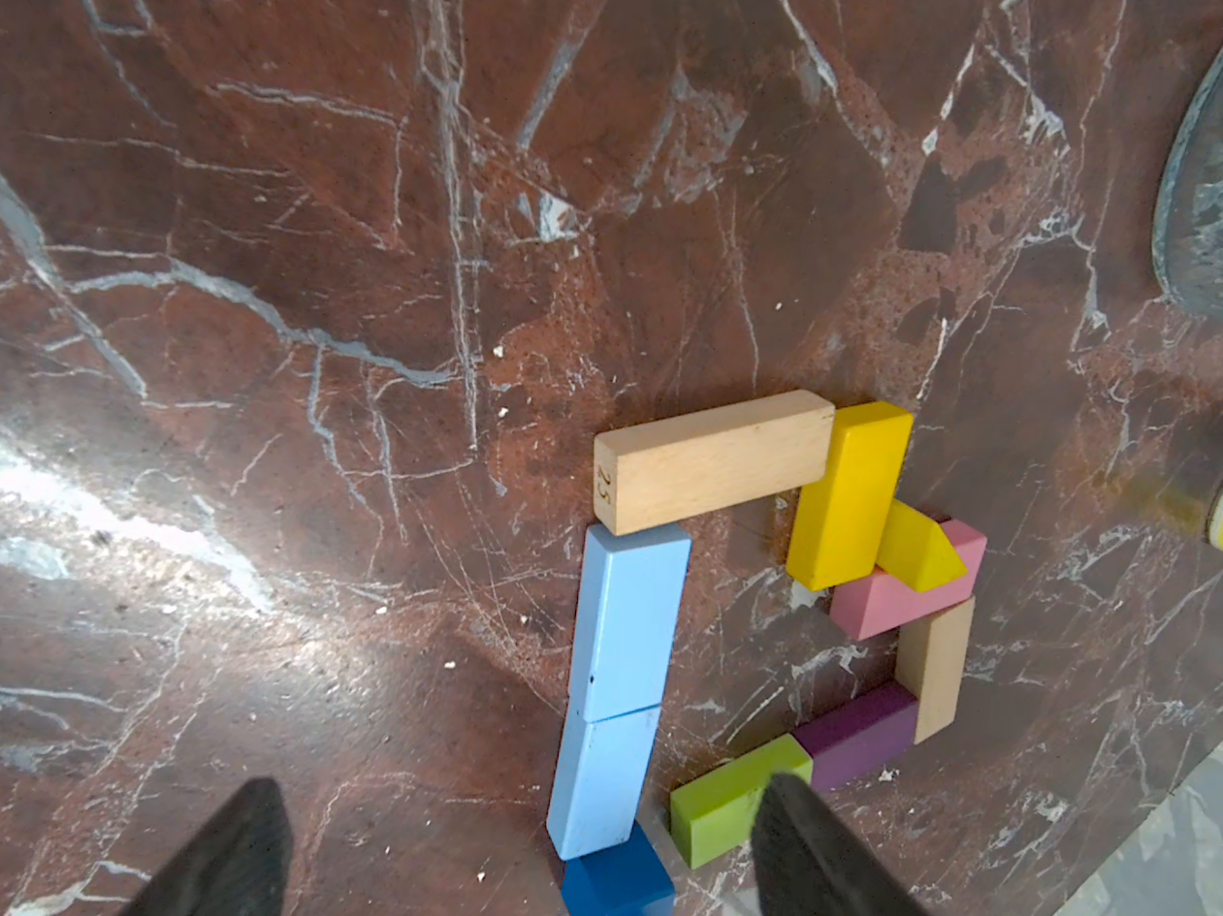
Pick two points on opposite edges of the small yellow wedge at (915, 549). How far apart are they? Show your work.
Real size ≈ 3.0 cm
Edges: (884, 529), (958, 578)
Apparent size = √((958 − 884)² + (578 − 529)²) = 89 px
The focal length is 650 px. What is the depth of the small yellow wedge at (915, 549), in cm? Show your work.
Distance = focal length × real size / apparent size = 650 × 3.0 / 89 = 21.9 cm
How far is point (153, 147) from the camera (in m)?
0.124
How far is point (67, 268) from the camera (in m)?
0.126
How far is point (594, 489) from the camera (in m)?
0.193
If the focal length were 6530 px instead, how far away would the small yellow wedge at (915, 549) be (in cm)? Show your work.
Distance = focal length × real size / apparent size = 6530 × 3.0 / 89 = 220.1 cm
